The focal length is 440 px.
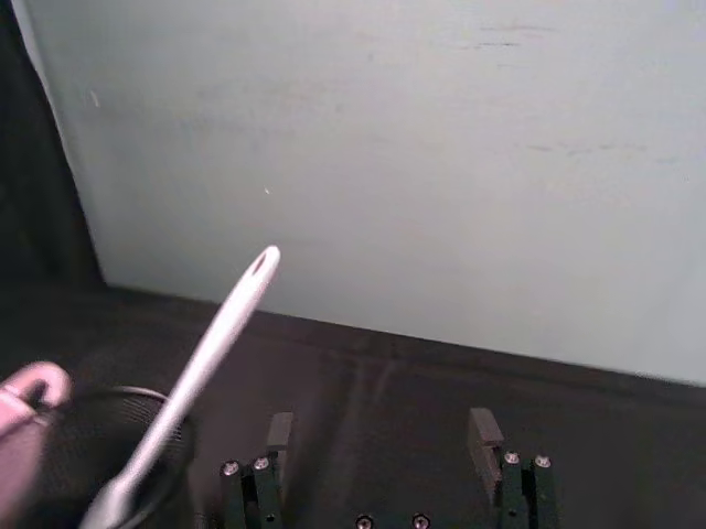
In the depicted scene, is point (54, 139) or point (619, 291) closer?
point (619, 291)

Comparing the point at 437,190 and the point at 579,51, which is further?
the point at 437,190

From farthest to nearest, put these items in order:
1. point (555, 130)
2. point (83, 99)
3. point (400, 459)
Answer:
point (83, 99) > point (555, 130) > point (400, 459)

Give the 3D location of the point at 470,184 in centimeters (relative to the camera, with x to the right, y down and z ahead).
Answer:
(17.8, -12.1, 65.5)

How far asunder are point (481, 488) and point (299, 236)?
21.90 inches

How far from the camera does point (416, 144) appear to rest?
2.140 ft

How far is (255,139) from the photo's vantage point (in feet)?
2.358

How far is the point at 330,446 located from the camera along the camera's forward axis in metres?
0.318

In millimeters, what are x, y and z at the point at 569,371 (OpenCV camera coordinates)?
(187, 93, 372)

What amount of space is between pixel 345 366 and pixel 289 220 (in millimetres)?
428

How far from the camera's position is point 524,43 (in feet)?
1.838

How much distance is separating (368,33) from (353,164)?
0.188m

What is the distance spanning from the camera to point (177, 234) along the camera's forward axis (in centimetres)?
84.9

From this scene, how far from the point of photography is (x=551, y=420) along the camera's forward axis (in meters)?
0.332

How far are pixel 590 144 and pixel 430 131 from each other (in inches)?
8.59

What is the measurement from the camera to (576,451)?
0.309 meters

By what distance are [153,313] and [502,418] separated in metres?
0.353

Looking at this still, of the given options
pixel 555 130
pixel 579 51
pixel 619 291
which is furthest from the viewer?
pixel 619 291

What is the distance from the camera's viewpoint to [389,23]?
59.2cm

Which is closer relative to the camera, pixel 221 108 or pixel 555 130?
pixel 555 130

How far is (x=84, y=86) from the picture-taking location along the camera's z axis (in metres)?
0.768

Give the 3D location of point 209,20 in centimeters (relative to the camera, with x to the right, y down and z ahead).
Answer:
(-21.9, -37.4, 65.7)

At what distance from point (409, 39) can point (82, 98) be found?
59.9 cm
